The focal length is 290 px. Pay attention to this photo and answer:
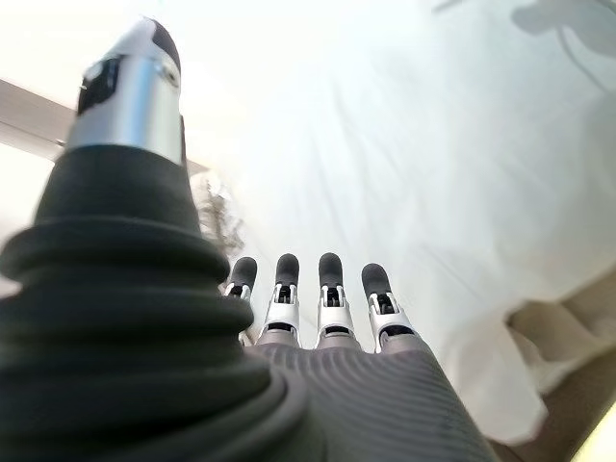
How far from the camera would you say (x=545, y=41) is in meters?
0.299

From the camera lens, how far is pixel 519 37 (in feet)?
1.037

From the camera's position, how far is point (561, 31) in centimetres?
28.9
